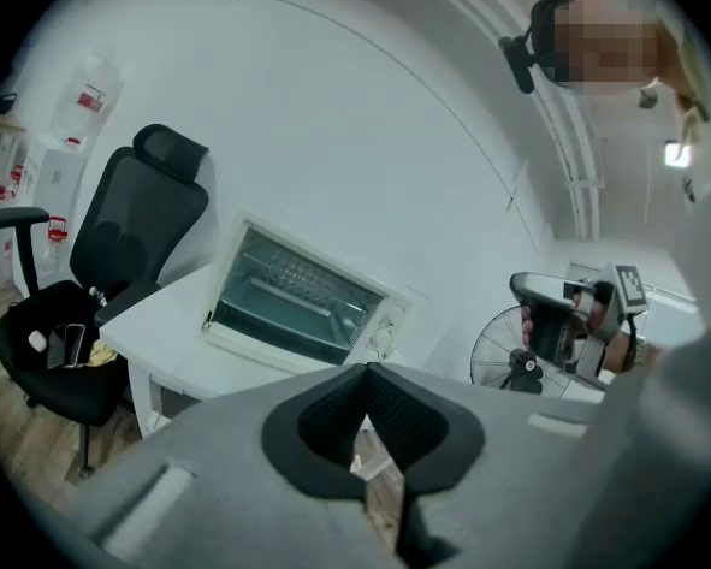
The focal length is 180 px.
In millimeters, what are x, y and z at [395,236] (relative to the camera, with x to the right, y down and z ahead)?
(205, -250, 903)

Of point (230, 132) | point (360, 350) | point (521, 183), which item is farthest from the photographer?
point (521, 183)

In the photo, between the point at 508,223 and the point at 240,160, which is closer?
the point at 240,160

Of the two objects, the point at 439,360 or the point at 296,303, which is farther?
the point at 439,360

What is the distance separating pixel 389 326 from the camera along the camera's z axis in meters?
0.428

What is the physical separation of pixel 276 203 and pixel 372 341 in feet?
2.188

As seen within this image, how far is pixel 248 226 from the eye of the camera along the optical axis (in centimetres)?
29.6

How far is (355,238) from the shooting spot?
84.8cm

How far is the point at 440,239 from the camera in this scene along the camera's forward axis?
99.6 cm

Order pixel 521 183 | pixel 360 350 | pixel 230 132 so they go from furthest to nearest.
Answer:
pixel 521 183 > pixel 230 132 > pixel 360 350

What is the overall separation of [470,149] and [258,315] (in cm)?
144.2

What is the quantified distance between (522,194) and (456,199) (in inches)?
37.10

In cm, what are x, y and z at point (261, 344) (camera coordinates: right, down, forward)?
(-20.6, 13.3, 36.9)

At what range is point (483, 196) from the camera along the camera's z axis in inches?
39.60

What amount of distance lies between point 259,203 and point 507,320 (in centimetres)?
159.2

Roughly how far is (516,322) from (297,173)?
1.544m

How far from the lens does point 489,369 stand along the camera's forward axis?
1.016 meters

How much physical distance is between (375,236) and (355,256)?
14.5 cm

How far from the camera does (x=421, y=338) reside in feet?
3.910

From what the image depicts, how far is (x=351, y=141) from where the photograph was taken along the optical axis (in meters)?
0.698

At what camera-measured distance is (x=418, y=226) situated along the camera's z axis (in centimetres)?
92.5

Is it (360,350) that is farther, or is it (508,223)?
(508,223)

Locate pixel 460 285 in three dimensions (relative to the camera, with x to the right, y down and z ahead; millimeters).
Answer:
(733, 14, 1159)
